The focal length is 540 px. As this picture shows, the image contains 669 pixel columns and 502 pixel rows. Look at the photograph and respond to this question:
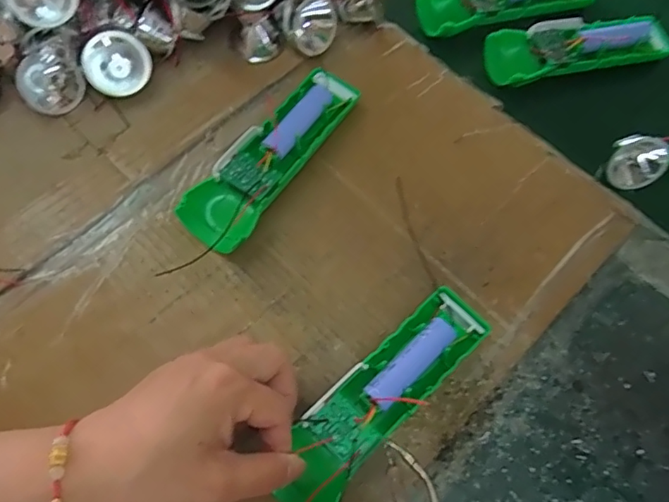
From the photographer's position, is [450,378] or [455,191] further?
[455,191]

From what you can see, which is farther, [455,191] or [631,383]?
[455,191]

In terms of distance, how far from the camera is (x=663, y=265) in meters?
0.368

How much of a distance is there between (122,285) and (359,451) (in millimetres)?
189

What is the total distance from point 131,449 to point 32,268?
0.171 m

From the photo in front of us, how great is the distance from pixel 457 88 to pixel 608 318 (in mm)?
203

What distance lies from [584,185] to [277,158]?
0.723ft

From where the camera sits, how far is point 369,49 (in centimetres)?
43.2

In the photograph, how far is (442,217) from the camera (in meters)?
0.383

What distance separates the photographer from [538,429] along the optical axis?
33.4cm

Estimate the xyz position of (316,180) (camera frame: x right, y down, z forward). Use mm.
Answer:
(-13, -51, 392)

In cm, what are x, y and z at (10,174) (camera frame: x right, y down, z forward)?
(-22.4, -5.3, 38.1)

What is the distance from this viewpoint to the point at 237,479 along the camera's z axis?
0.258 metres

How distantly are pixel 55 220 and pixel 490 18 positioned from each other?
36.4 cm

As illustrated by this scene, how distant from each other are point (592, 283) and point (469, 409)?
12.6cm

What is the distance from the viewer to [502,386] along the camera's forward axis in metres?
0.340

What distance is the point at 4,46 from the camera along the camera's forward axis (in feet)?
1.238

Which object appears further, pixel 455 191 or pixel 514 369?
pixel 455 191

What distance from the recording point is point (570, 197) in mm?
381

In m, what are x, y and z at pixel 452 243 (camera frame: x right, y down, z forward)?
(0.082, -0.005, 0.375)

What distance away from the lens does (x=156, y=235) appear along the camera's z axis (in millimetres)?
375
